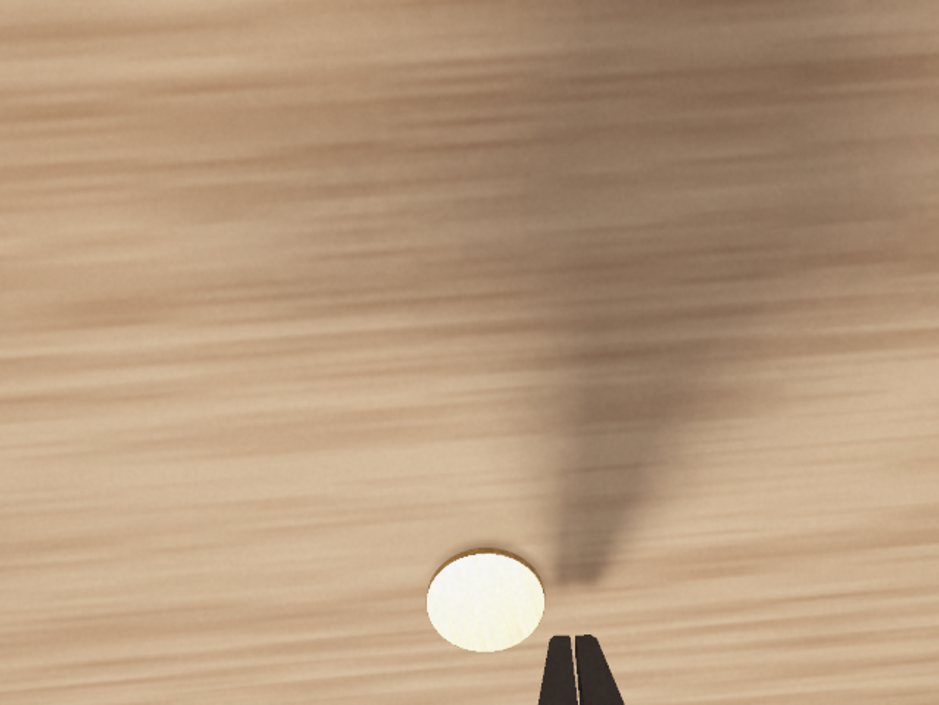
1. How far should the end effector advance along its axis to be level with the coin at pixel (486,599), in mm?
9 millimetres
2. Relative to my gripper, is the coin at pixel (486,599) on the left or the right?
left
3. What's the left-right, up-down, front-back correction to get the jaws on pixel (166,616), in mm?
left by 81 millimetres; up by 0 millimetres; forward by 10 millimetres
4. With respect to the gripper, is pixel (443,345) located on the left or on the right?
left
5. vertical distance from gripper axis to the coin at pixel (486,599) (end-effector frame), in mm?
up by 3 millimetres
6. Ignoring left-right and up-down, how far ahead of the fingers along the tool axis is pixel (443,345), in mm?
11 millimetres
